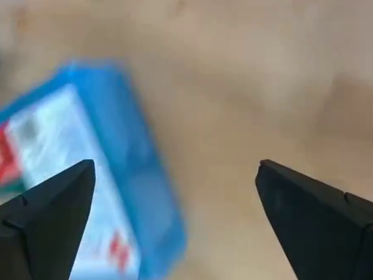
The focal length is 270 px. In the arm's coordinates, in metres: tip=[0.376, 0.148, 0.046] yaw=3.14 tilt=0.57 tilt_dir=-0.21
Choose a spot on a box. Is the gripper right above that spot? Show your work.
Box: pixel (132, 146)
Spot straight below the gripper: (226, 141)
Offset right in the picture ~ -0.048 m
Offset up in the picture ~ -0.004 m
Picture right, in the arm's axes = (cos(yaw), sin(yaw)) = (cos(3.14), sin(3.14)) = (-1.000, 0.002)
Picture up, in the arm's axes = (-sin(yaw), cos(yaw)) = (-0.002, -1.000)
Move = offset right * picture right + offset up * picture up = -0.048 * (-1.000, 0.002) + (-0.004) * (-0.002, -1.000) = (0.048, 0.004) m
Target = tip + move = (0.376, 0.148) + (0.048, 0.004) = (0.424, 0.152) m
Distance to move = sqrt(0.048**2 + 0.004**2) = 0.048 m
Lined up (within 0.02 m)? 0.048 >= 0.02, so no
